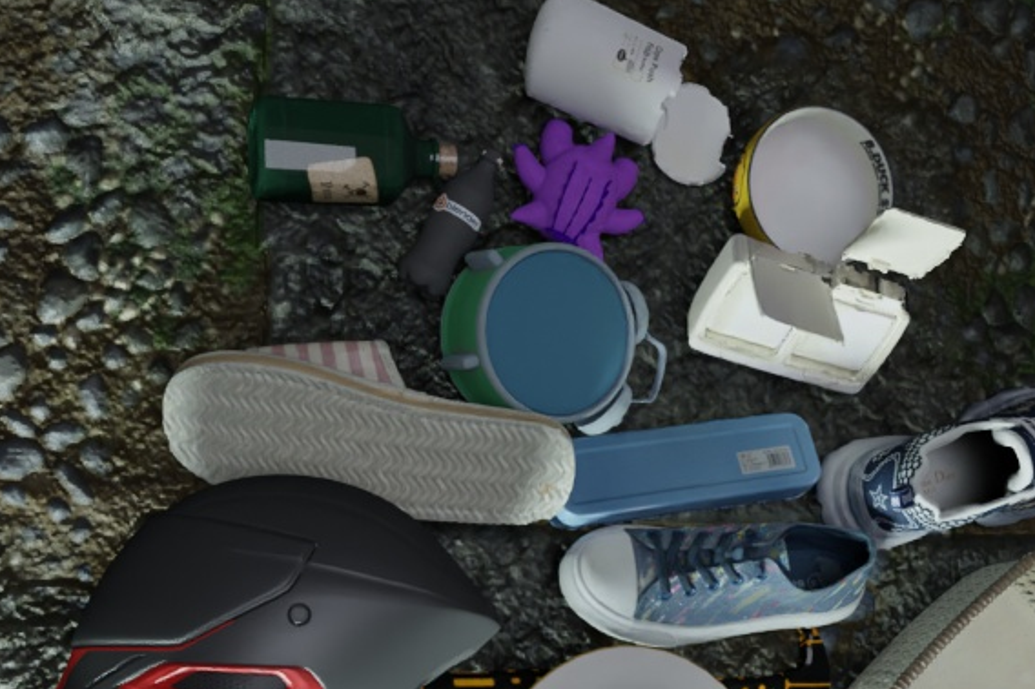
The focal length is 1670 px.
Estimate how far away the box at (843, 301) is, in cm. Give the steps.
Edges: (721, 248), (958, 248)
Real size across the line of sight ≈ 16.5 cm
Apparent size = 958 - 721 = 237 px
Depth = focal length · real size / apparent size = 1670 · 16.5 / 237 = 116.3 cm
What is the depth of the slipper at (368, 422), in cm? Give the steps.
Edges: (164, 390), (575, 466)
Real size across the line of sight ≈ 27.4 cm
Apparent size = √((575 - 164)² + (466 - 390)²) = 418 px
Depth = focal length · real size / apparent size = 1670 · 27.4 / 418 = 109.5 cm
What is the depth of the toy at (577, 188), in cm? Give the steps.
Edges: (561, 119), (561, 242)
Real size across the line of sight ≈ 8.6 cm
Apparent size = 242 - 119 = 123 px
Depth = focal length · real size / apparent size = 1670 · 8.6 / 123 = 116.8 cm
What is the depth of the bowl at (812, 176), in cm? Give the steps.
Edges: (732, 185), (892, 185)
Real size across the line of sight ≈ 11.7 cm
Apparent size = 892 - 732 = 160 px
Depth = focal length · real size / apparent size = 1670 · 11.7 / 160 = 122.1 cm
